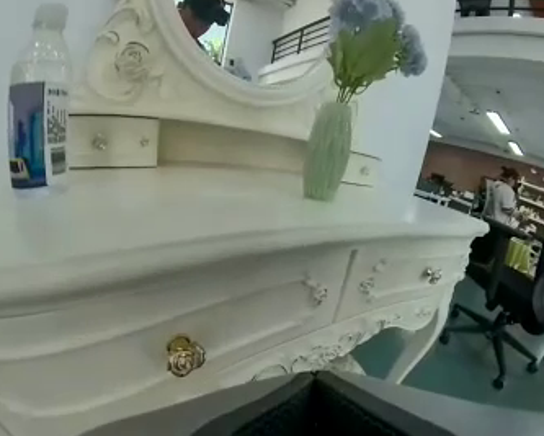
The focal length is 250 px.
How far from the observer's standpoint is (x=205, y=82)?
0.482m

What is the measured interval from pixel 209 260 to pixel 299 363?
0.722 feet

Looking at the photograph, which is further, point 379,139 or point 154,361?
point 379,139

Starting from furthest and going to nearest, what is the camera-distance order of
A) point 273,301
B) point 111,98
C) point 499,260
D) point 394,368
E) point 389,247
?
point 499,260
point 394,368
point 111,98
point 389,247
point 273,301

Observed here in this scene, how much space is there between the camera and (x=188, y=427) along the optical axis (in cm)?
5.9

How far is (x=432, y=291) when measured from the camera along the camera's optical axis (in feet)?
1.362

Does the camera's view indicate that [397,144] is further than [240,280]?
Yes

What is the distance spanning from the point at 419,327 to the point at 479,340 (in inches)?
51.38

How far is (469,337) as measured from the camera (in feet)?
3.805

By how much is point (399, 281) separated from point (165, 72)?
1.860 feet

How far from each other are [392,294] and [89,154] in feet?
1.735

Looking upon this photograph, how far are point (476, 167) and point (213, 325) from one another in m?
6.296

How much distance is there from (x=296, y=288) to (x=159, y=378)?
0.499 feet

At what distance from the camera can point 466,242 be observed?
43.0cm

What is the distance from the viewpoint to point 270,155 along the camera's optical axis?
562 millimetres

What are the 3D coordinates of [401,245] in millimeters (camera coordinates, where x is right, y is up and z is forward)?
(179, -35, 312)

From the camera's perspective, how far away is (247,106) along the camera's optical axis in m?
0.538

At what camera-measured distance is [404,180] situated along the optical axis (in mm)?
1027

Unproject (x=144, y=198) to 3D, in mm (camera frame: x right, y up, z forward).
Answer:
(-134, 23, 252)

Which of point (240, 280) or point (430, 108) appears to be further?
point (430, 108)

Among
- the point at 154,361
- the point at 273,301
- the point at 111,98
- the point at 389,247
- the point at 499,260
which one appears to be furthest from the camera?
the point at 499,260

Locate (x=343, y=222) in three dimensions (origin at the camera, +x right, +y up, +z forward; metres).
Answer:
(0.075, -0.004, 0.250)

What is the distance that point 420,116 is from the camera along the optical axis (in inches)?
37.57
